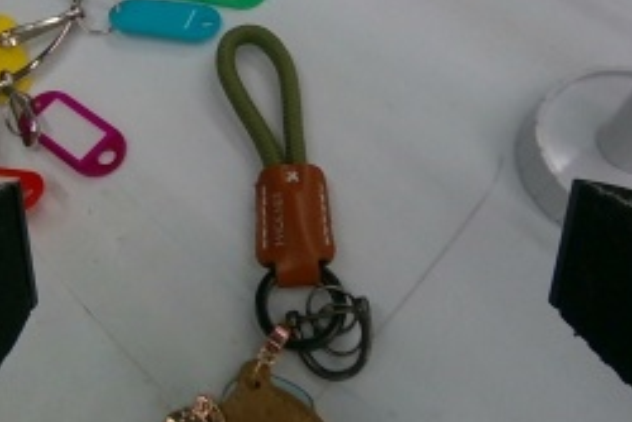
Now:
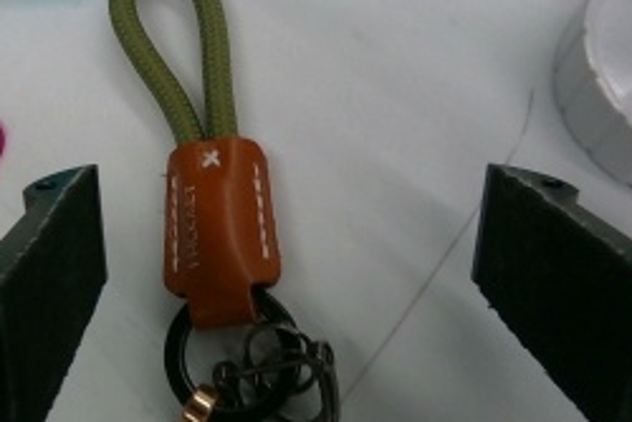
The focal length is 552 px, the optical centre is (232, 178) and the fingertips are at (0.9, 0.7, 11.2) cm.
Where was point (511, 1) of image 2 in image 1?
[492, 96]
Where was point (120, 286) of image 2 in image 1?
[215, 259]
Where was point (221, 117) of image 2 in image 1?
[297, 149]
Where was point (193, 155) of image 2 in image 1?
[278, 173]
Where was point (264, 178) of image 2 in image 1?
[325, 193]
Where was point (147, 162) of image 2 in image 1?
[236, 175]
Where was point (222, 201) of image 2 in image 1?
[299, 205]
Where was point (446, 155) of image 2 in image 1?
[443, 192]
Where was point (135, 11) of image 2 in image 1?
[235, 69]
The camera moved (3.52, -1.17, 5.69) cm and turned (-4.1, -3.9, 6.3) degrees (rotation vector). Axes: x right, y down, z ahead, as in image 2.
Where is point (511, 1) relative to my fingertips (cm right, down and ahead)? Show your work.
Match in image 1: (492, 96)
Lens distortion: small
With the camera's turn undone = (492, 96) rotated by (4.1, 3.9, -6.3) degrees = (530, 20)
Parallax in x = 530 − 511 = 19 px
Pixels from centre = 530 − 232 = 298 px
Depth = (focal length × move right − pixels from centre × move ahead) ÷ parallax = (552 × 3.52 − 298 × 5.69) ÷ 19 = (1943.04 − 1695.62) ÷ 19 = 247.42 ÷ 19 = 13.0 cm
Right of the camera = (x − centre x) × depth ÷ focal length = (511 − 232) × 13.0 ÷ 552 = 6.6 cm
Down from the camera = (y − centre y) × depth ÷ focal length = (1 − 178) × 13.0 ÷ 552 = -4.2 cm
Offset = (right, down, depth) − fingertips = (6.6, -4.2, 13.0) − (0.9, 0.7, 11.2) = (5.7, -4.9, 1.8) cm
Would closing now pinch that exact spot? no
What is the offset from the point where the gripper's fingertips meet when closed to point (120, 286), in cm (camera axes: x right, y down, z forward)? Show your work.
Match in image 1: (215, 259)
Lens distortion: small
With the camera's turn undone = (215, 259) rotated by (4.1, 3.9, -6.3) degrees = (259, 218)
Parallax in x = 259 − 120 = 139 px
Pixels from centre = 259 − 232 = 27 px
Depth = (focal length × move right − pixels from centre × move ahead) ÷ parallax = (552 × 3.52 − 27 × 5.69) ÷ 139 = (1943.04 − 153.63) ÷ 139 = 1789.41 ÷ 139 = 12.9 cm
Right of the camera = (x − centre x) × depth ÷ focal length = (120 − 232) × 12.9 ÷ 552 = -2.6 cm
Down from the camera = (y − centre y) × depth ÷ focal length = (286 − 178) × 12.9 ÷ 552 = 2.5 cm
Offset = (right, down, depth) − fingertips = (-2.6, 2.5, 12.9) − (0.9, 0.7, 11.2) = (-3.5, 1.8, 1.7) cm
Would closing now pinch that exact spot? no
